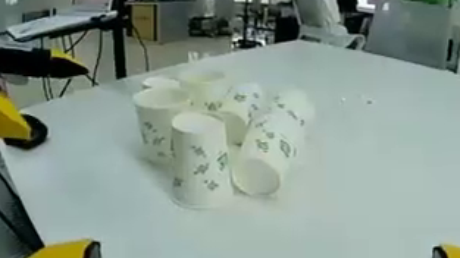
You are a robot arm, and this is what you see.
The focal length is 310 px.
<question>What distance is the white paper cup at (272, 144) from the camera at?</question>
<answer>about 32.3 cm</answer>
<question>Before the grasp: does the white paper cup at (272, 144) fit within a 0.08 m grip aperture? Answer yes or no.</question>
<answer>yes</answer>
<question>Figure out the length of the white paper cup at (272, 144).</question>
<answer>about 10.5 cm</answer>
